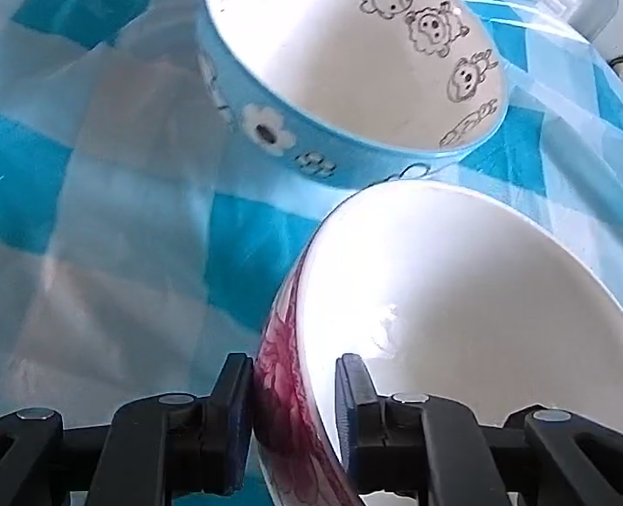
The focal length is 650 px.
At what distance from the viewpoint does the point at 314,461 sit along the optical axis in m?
0.109

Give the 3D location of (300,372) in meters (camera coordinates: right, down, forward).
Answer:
(-0.002, 0.022, 0.116)

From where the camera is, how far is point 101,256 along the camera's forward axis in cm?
19.7

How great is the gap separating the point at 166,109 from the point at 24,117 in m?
0.054

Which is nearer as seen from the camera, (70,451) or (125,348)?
(70,451)

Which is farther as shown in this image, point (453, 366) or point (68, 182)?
point (68, 182)

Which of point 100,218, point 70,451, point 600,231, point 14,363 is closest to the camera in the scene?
point 70,451

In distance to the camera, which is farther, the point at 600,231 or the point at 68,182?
the point at 600,231

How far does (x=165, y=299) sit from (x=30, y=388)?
0.168 ft

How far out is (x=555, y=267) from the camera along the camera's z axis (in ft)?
0.579

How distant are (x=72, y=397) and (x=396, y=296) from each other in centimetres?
9.5

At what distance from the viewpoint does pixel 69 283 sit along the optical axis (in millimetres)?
188

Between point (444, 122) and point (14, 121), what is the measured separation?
0.522 feet

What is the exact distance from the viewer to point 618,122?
362 mm

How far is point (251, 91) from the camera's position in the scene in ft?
0.596

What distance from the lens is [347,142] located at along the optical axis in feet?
0.594

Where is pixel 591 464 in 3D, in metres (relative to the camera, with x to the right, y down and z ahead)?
(0.042, 0.032, 0.086)

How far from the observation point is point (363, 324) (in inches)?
6.57

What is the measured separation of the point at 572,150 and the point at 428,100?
0.105m

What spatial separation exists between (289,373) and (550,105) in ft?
0.907

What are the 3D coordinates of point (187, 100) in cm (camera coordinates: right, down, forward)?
(-4.7, -5.8, 23.9)

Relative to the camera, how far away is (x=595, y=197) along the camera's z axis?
1.013ft

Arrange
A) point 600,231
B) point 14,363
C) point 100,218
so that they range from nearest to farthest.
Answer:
point 14,363, point 100,218, point 600,231
